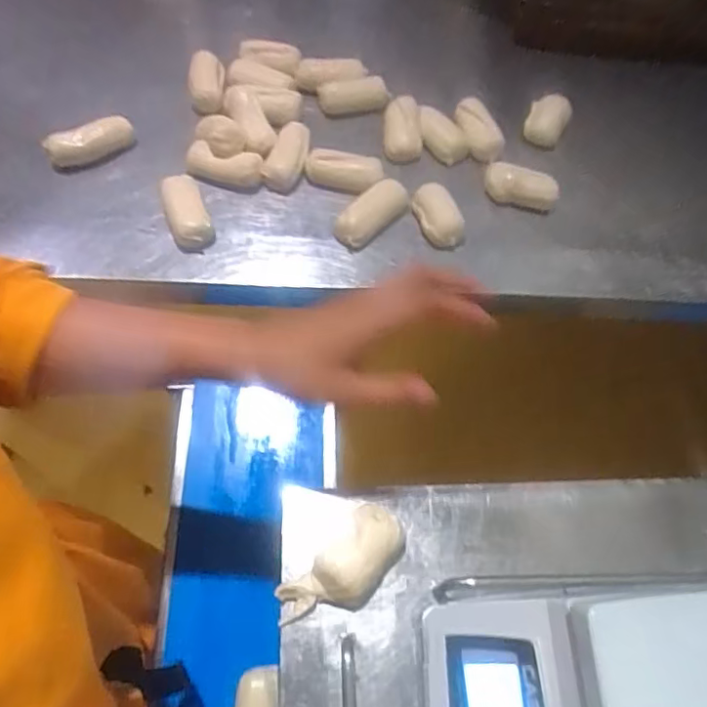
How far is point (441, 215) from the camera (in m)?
0.622
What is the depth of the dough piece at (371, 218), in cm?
63.4
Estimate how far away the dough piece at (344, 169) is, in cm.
66.6
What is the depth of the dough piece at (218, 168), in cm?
66.1
